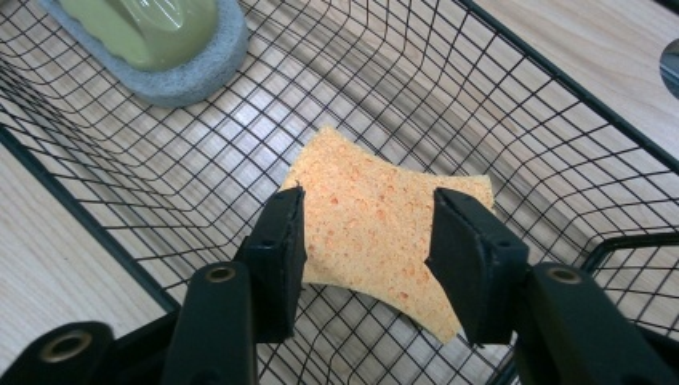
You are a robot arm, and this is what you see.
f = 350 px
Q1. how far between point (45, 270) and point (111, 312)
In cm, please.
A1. Straight line: 4.3 cm.

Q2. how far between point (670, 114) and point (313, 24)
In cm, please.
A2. Straight line: 21.5 cm.

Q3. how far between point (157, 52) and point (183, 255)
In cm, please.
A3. Straight line: 10.4 cm.

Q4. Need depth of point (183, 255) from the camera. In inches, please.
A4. Somewhere near 7.1 in.

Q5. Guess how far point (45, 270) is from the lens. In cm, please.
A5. Roughly 18.1 cm.

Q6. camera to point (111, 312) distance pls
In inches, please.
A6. The depth is 7.0 in.

